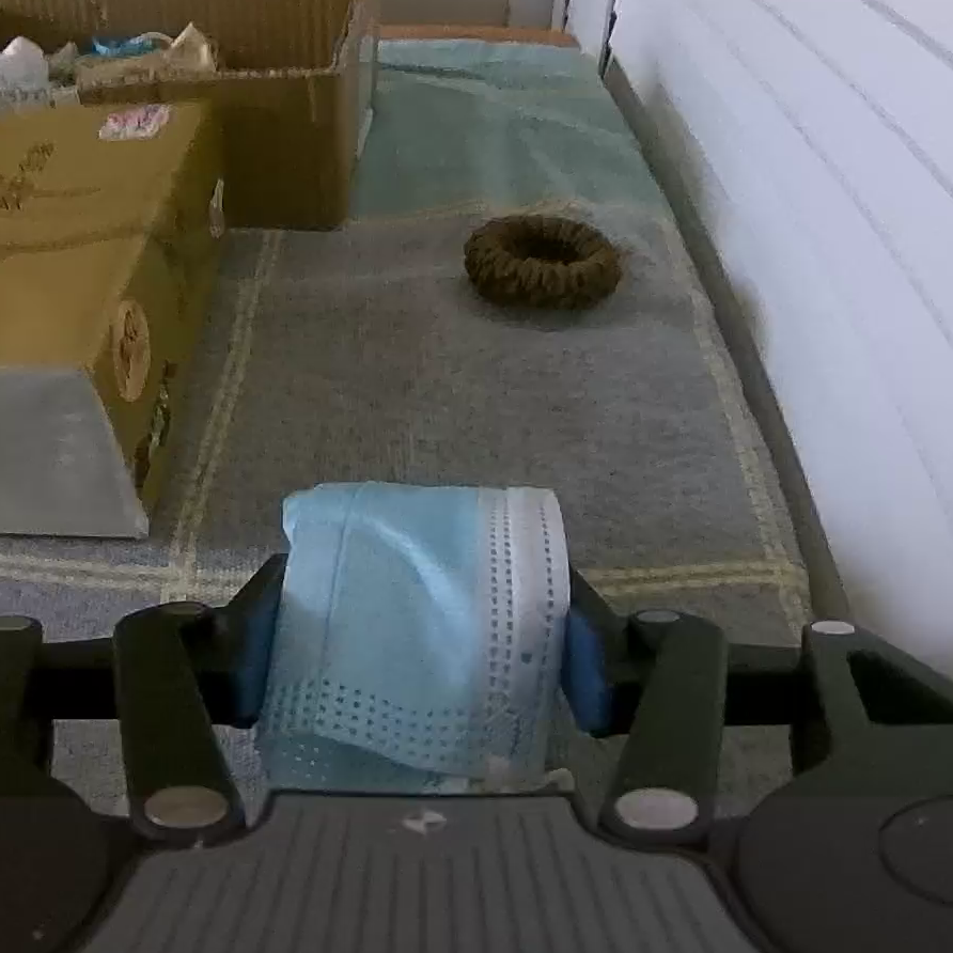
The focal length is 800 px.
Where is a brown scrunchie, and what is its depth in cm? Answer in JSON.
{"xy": [518, 260], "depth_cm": 23.7}
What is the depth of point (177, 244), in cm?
20.6
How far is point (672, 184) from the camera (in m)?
0.34
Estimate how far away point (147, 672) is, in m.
0.08
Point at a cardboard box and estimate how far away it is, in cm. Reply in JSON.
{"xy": [287, 29], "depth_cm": 34.5}
